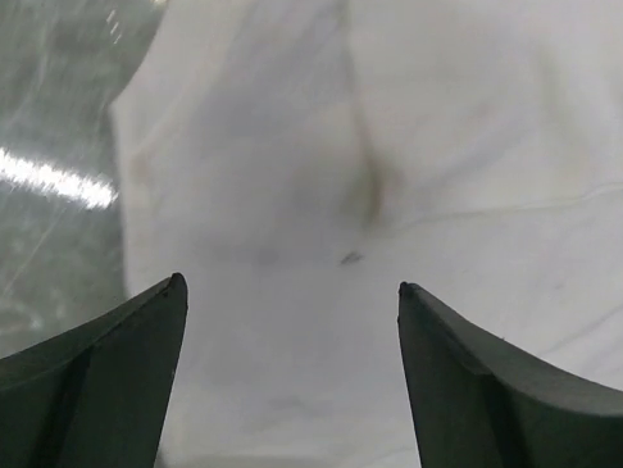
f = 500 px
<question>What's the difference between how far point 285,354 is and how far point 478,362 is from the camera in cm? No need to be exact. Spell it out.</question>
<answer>eighteen centimetres</answer>
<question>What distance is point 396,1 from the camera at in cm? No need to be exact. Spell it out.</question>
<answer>twenty-two centimetres</answer>
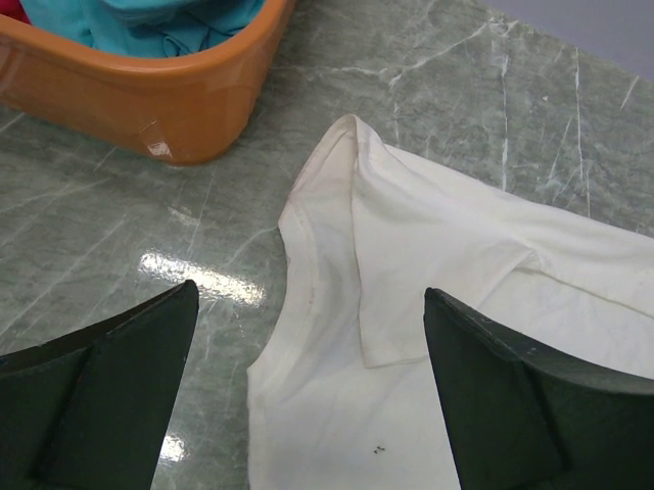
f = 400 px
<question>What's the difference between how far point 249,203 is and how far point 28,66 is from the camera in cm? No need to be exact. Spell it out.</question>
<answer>fourteen centimetres</answer>
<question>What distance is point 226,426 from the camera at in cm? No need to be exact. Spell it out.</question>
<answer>thirty-two centimetres</answer>
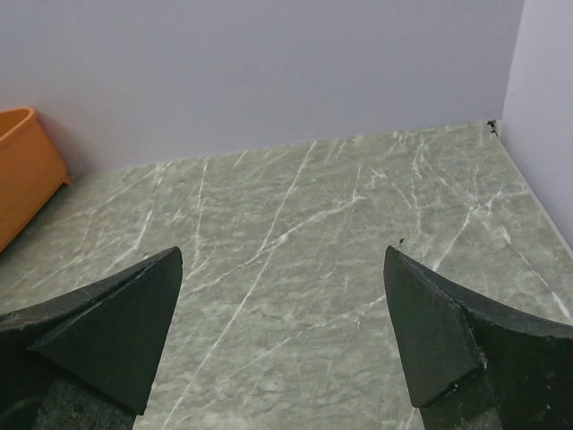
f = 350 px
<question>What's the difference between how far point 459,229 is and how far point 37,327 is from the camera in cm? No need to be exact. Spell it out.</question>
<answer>forty-two centimetres</answer>
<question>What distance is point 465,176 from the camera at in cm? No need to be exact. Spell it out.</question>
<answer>fifty-six centimetres</answer>
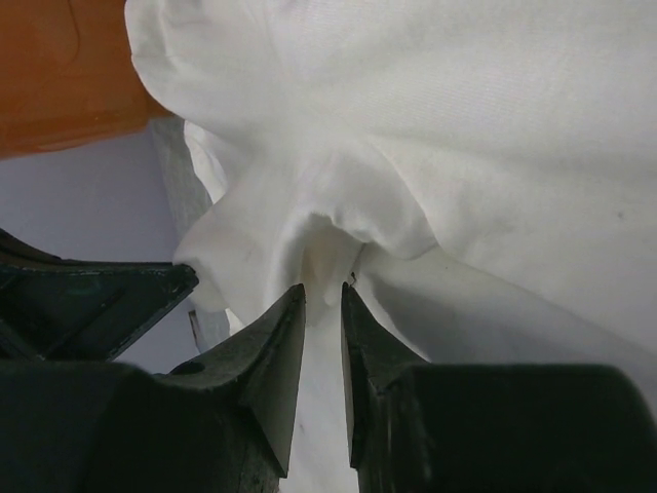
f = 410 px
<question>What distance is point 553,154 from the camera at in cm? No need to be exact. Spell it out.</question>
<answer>seven centimetres</answer>
